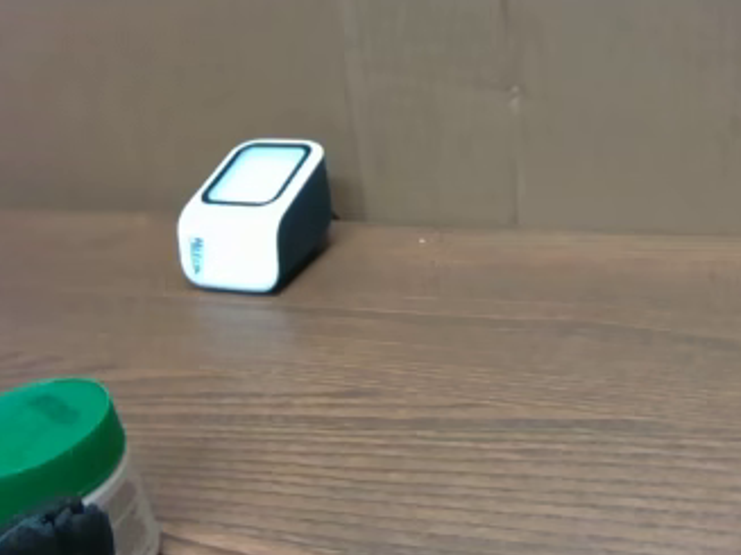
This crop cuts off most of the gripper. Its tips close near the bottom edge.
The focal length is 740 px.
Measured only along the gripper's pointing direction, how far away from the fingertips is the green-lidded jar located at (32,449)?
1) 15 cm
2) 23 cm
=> 1) 15 cm
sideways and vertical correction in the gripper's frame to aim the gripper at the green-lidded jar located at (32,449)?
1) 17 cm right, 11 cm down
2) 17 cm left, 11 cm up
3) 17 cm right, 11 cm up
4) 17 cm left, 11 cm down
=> 4) 17 cm left, 11 cm down
